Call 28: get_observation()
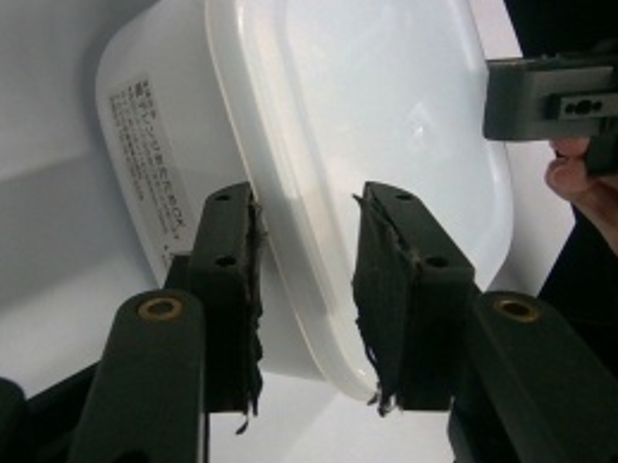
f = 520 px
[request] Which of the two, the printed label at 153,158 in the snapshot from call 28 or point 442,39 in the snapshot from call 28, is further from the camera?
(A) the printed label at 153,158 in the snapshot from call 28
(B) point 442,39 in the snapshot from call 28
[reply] (B)
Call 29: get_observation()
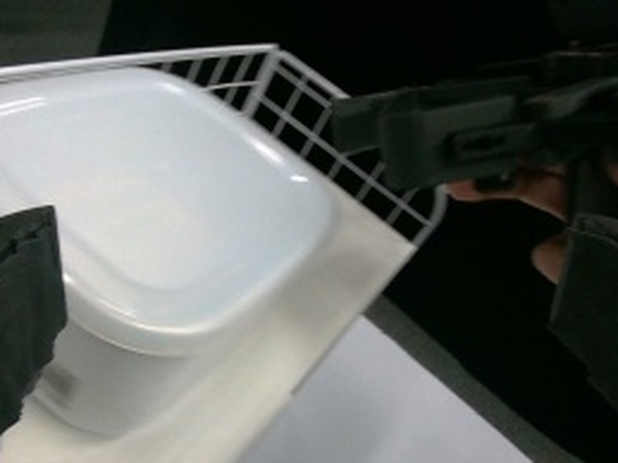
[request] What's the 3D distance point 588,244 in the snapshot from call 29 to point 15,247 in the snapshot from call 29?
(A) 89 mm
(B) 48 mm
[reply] (A)
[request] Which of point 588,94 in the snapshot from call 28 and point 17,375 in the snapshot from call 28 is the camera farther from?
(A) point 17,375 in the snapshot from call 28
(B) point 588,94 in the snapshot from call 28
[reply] (B)
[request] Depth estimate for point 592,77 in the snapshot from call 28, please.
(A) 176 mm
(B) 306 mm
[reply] (A)
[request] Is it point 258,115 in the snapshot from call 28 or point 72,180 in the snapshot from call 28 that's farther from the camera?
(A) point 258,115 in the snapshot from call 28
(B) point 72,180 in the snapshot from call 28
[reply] (B)
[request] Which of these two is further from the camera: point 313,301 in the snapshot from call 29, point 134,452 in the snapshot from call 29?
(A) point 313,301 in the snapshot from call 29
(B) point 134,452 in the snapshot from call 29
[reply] (A)
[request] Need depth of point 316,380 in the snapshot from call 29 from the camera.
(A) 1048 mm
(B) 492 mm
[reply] (B)
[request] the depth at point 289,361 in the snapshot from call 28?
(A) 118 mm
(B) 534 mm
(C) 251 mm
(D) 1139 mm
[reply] (A)
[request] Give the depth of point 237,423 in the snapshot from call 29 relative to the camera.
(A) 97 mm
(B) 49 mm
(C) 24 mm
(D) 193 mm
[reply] (D)
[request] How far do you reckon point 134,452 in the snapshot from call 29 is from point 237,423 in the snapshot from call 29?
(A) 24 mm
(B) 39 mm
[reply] (B)
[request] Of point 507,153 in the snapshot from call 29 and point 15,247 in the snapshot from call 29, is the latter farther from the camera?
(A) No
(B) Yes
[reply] (A)
